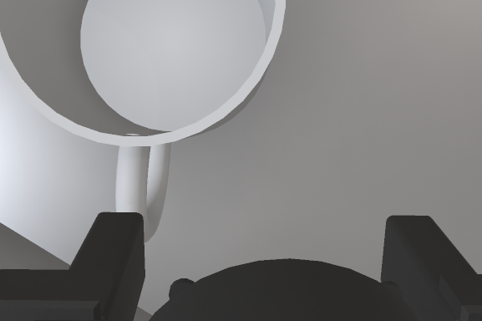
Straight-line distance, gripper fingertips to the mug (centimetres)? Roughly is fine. 13 centimetres
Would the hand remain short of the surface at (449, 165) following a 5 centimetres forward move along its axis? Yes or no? Yes
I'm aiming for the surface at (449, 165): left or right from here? Right
